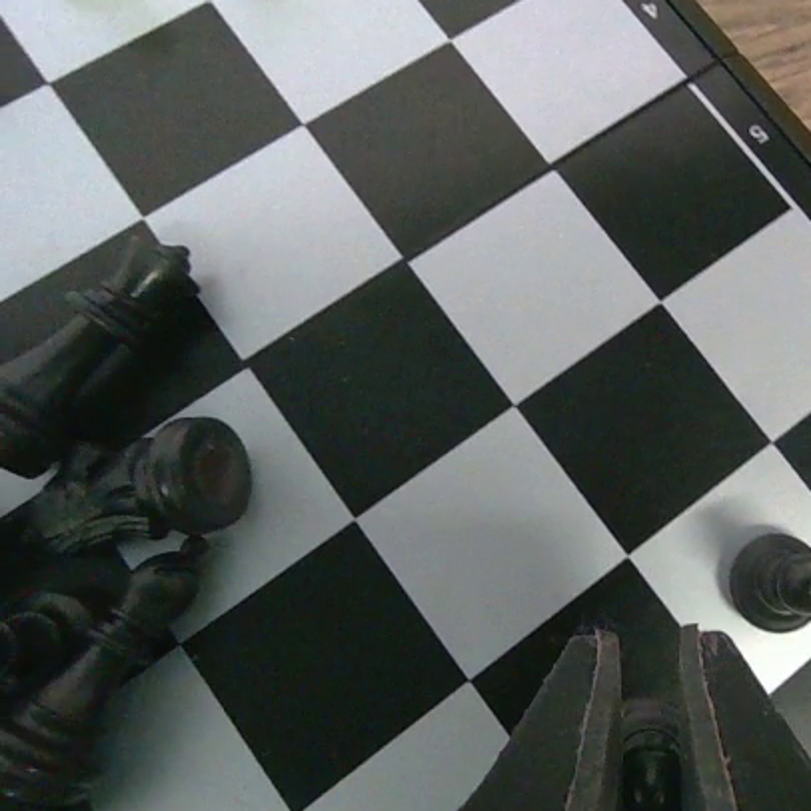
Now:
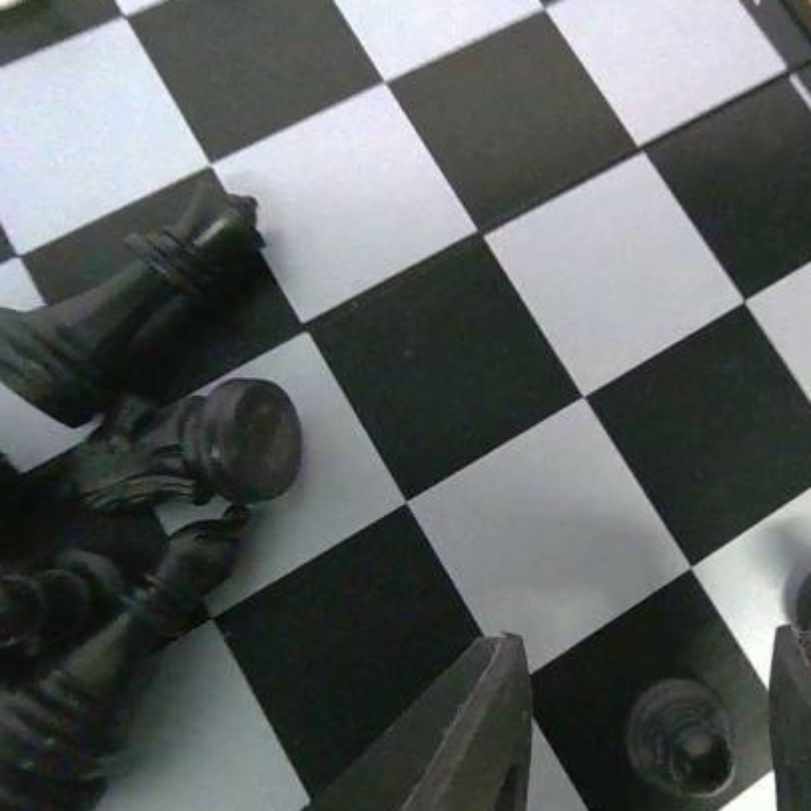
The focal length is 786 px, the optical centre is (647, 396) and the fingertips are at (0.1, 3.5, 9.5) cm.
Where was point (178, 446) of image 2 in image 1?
[131, 486]
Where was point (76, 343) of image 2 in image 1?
[26, 400]
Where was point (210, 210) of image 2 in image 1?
[144, 263]
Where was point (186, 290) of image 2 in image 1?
[127, 339]
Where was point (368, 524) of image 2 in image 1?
[321, 542]
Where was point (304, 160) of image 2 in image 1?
[232, 206]
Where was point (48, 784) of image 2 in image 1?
[35, 809]
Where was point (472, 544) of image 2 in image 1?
[420, 553]
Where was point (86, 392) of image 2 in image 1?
[40, 444]
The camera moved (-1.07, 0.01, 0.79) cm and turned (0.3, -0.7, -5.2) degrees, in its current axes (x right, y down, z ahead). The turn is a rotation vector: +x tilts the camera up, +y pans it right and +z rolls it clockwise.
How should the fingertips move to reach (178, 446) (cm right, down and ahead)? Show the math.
Match in image 1: (131, 486)
Lens distortion: small
Corrected for the turn = (131, 486) rotated by (-0.3, 0.7, 5.2) degrees = (138, 443)
Parallax in x = 138 - 178 = -40 px
Pixels from centre = 138 - 647 = -509 px
Depth = (focal length * move right - pixels from centre * move ahead) / parallax = (786 * (-1.07) - (-509) * 0.79) / (-40) = (-841.02 - (-402.11)) / (-40) = -438.91 / (-40) = 11.0 cm
Right of the camera = (x - centre x) * depth / focal length = (178 - 647) * 11.0 / 786 = -6.6 cm
Down from the camera = (y - centre y) * depth / focal length = (446 - 396) * 11.0 / 786 = 0.7 cm
Offset = (right, down, depth) - fingertips = (-6.6, 0.7, 11.0) - (0.1, 3.5, 9.5) = (-6.7, -2.8, 1.5) cm
Would the fingertips close on that exact spot? no
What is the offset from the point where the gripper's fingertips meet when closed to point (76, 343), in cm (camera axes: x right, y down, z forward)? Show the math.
Match in image 1: (26, 400)
Lens distortion: small
Corrected for the turn = (26, 400) rotated by (-0.3, 0.7, 5.2) degrees = (44, 349)
Parallax in x = 44 - 76 = -32 px
Pixels from centre = 44 - 647 = -603 px
Depth = (focal length * move right - pixels from centre * move ahead) / parallax = (786 * (-1.07) - (-603) * 0.79) / (-32) = (-841.02 - (-476.37)) / (-32) = -364.65 / (-32) = 11.4 cm
Right of the camera = (x - centre x) * depth / focal length = (76 - 647) * 11.4 / 786 = -8.3 cm
Down from the camera = (y - centre y) * depth / focal length = (343 - 396) * 11.4 / 786 = -0.8 cm
Offset = (right, down, depth) - fingertips = (-8.3, -0.8, 11.4) - (0.1, 3.5, 9.5) = (-8.4, -4.3, 1.9) cm
Would the fingertips close on that exact spot? no
